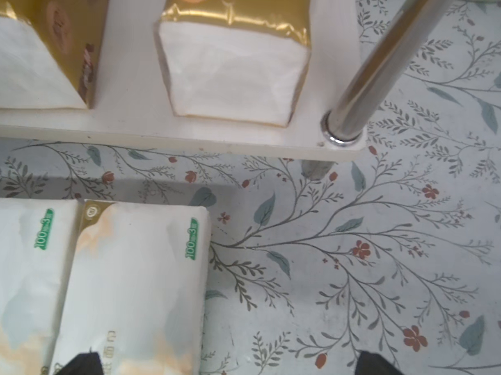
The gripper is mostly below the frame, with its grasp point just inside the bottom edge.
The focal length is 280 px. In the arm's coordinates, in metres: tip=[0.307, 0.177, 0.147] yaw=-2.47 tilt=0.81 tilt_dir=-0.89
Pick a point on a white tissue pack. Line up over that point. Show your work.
White tissue pack: pixel (134, 300)
Where the gripper would land: (231, 343)
Gap right in the image ≈ -0.061 m
Gap up in the image ≈ 0.028 m
Image right, in the arm's axes = (cos(yaw), sin(yaw)) = (cos(-2.47), sin(-2.47)) = (-0.783, -0.622)
Image up, in the arm's axes = (-sin(yaw), cos(yaw)) = (0.622, -0.783)
Move = gap right × image right + gap up × image up = -0.061 × (-0.783, -0.622) + 0.028 × (0.622, -0.783) = (0.065, 0.016) m
Goal = tip + move = (0.307, 0.177) + (0.065, 0.016) = (0.372, 0.193) m
Length of the move = √(0.065² + 0.016²) = 0.067 m
Already lined up (within 0.02 m)? 0.067 ≥ 0.02, so no
